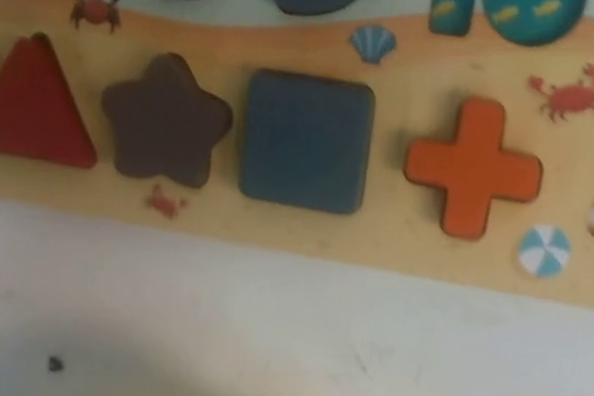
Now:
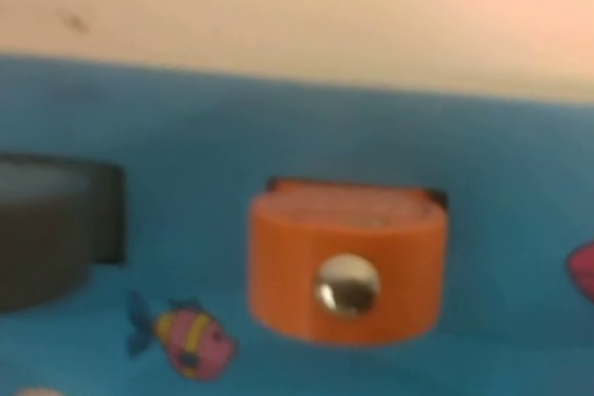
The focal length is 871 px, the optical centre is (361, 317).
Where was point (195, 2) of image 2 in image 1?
out of view
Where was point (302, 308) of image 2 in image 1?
out of view
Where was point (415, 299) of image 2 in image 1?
out of view
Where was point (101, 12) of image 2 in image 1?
out of view
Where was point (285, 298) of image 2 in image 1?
out of view
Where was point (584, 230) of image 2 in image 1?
out of view
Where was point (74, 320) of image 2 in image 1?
out of view
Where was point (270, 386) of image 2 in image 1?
out of view
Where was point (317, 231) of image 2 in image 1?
out of view
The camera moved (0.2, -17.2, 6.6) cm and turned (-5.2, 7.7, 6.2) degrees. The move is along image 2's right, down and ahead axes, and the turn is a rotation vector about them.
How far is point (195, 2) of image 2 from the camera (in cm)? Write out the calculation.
In image 1: out of view, so can't triangulate
Depth by eye ≈ 12.3 cm
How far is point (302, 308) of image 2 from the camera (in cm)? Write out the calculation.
In image 1: out of view, so can't triangulate
Depth by eye ≈ 9.9 cm
